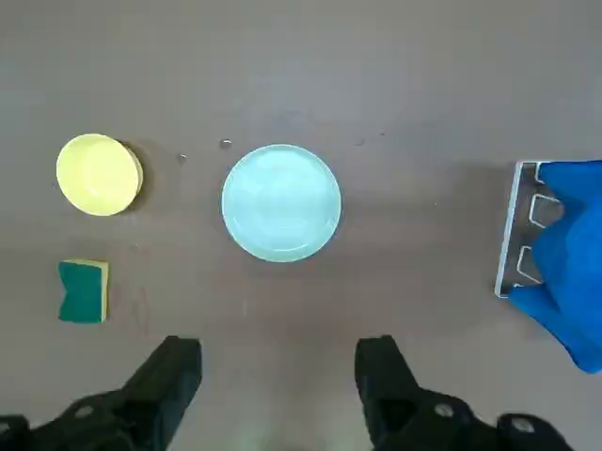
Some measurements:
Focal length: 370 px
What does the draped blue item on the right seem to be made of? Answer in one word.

fabric

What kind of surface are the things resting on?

They are on a plain, smooth grey surface.

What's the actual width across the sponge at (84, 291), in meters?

around 0.072 m

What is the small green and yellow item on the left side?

a sponge

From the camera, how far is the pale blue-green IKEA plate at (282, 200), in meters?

around 0.576 m

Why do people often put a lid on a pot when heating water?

to make it boil faster

